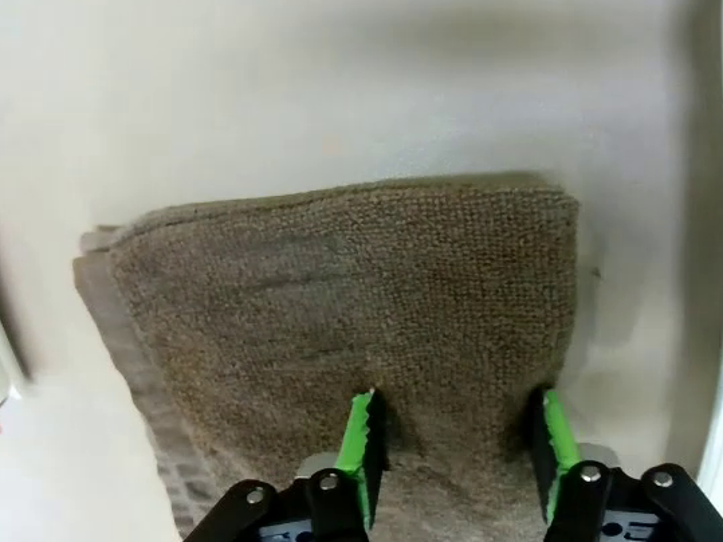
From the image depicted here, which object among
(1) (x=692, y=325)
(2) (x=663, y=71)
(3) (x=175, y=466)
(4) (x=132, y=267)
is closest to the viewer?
(2) (x=663, y=71)

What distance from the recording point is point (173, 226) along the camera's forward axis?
0.148 meters

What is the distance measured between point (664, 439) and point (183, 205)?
183 mm

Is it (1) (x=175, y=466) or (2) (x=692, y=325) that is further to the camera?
(1) (x=175, y=466)

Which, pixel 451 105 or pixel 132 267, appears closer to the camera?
pixel 451 105

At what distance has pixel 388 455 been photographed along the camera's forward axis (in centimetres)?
15.8

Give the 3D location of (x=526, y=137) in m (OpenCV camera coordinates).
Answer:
(0.044, -0.036, 0.123)

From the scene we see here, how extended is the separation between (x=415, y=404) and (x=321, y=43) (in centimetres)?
11.1

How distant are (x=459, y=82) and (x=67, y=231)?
5.95 inches

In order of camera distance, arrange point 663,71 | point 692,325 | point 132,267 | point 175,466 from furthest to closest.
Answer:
point 175,466, point 132,267, point 692,325, point 663,71

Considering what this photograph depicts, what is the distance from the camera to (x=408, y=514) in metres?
0.166

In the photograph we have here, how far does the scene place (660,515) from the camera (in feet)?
0.242

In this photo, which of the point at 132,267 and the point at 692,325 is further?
the point at 132,267

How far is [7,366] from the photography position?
188 millimetres

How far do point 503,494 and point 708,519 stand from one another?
0.095 metres

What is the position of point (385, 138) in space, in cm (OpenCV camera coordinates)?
(0.7, -3.6, 13.1)

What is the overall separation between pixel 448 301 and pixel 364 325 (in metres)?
0.026

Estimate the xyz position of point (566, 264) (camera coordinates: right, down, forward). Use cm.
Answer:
(5.6, -0.2, 12.6)

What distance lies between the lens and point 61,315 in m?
0.183

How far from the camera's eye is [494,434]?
0.478ft

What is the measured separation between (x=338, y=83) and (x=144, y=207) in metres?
0.079

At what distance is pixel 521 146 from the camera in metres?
0.124

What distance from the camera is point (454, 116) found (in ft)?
0.410
